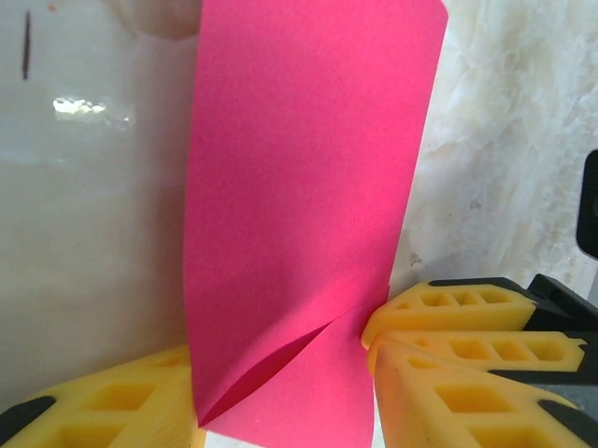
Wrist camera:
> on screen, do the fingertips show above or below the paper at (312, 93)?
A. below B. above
A
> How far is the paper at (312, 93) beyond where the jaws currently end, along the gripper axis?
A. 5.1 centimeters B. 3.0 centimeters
B
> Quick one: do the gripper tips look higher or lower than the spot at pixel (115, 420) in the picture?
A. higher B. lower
A
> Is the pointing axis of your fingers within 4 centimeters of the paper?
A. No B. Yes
A
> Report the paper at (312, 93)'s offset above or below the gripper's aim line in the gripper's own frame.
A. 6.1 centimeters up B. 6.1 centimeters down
A
